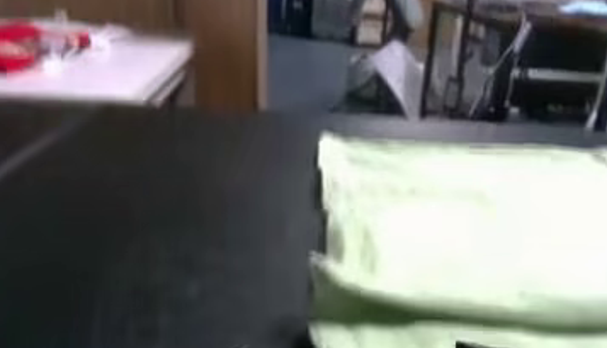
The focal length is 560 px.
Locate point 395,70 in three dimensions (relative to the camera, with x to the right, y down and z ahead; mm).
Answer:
(545, -603, 3327)

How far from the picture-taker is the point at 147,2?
4.498ft

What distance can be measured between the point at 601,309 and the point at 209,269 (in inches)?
8.29

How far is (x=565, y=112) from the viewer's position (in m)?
3.829

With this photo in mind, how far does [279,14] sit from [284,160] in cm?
674.6

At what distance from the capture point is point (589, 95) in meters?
3.792

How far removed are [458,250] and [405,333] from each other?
0.314ft

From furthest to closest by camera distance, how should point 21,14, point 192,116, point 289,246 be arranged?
point 21,14 > point 192,116 > point 289,246

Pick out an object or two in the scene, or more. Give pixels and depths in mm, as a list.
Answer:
- shirt [555, 252]: 340 mm

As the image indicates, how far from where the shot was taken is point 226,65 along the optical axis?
1.123m

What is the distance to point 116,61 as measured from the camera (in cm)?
84.1

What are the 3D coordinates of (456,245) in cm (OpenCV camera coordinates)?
(9.7, 4.5, 34.6)

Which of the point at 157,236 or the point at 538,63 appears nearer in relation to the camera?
the point at 157,236

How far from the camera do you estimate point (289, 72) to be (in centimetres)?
467.0

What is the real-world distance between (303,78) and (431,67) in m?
1.403

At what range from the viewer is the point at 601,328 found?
0.874ft

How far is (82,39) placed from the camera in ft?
2.898

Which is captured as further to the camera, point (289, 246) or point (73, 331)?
point (289, 246)
